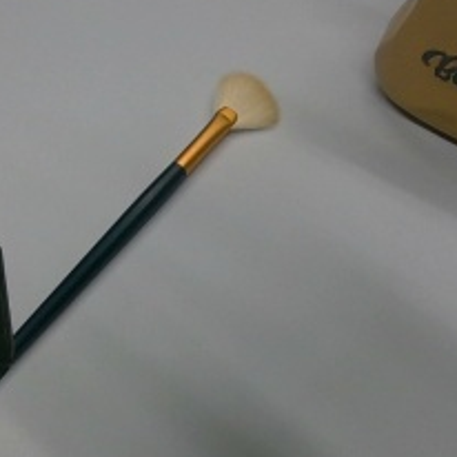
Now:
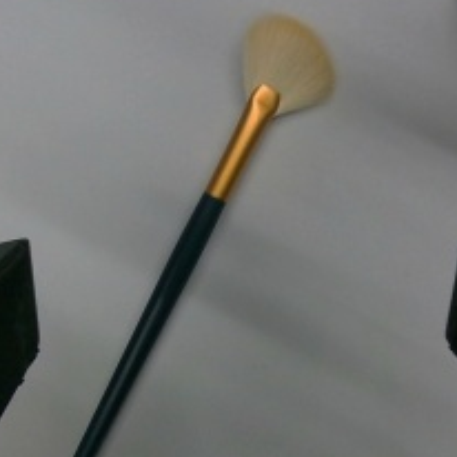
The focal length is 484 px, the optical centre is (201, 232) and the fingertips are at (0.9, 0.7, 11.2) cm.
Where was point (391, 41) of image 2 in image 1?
[320, 100]
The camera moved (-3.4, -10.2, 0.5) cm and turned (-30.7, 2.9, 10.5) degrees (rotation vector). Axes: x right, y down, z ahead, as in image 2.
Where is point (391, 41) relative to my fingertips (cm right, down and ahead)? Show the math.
Same point in image 1: (320, 100)
Lens distortion: small
With the camera's turn undone = (320, 100) rotated by (30.7, -2.9, -10.5) degrees = (270, -292)
Parallax in y = -292 − 41 = -333 px
Pixels from centre = -292 − 232 = -524 px
Depth = (focal length × move down − pixels from centre × move ahead) / parallax = (484 × (-10.2) − (-524) × 0.5) / (-333) = (-4936.8 − (-262)) / (-333) = -4674.8 / (-333) = 14.0 cm
Right of the camera = (x − centre x) × depth / focal length = (391 − 201) × 14.0 / 484 = 5.5 cm
Down from the camera = (y − centre y) × depth / focal length = (41 − 232) × 14.0 / 484 = -5.5 cm
Offset = (right, down, depth) − fingertips = (5.5, -5.5, 14.0) − (0.9, 0.7, 11.2) = (4.6, -6.2, 2.8) cm
Is that point where the fingertips would close? no
